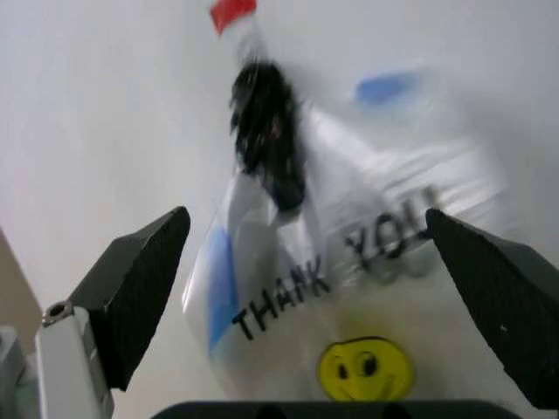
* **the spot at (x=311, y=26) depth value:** 11 inches
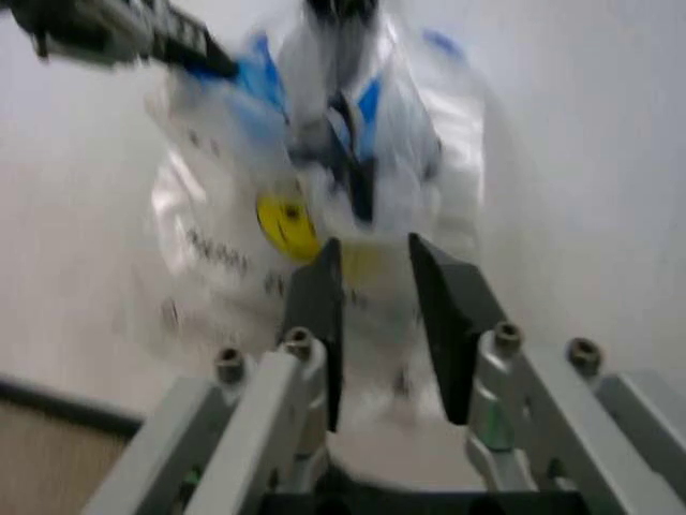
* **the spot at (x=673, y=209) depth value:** 15 inches
